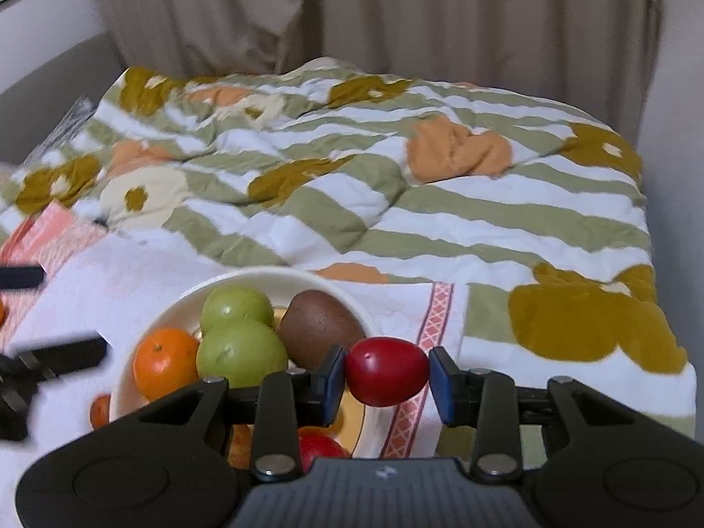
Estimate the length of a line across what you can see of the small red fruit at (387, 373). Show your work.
Actual size ≈ 2.6 cm
Endpoints: (387, 337), (387, 407)
Apparent size = 407 − 337 = 70 px
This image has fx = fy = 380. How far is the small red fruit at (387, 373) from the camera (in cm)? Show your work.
Distance = focal length × actual size / apparent size = 380 × 2.6 / 70 = 14.1 cm
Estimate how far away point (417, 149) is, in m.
0.71
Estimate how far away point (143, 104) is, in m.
0.92
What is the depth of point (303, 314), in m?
0.23
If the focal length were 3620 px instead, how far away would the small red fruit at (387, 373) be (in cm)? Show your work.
Distance = focal length × actual size / apparent size = 3620 × 2.6 / 70 = 134.5 cm
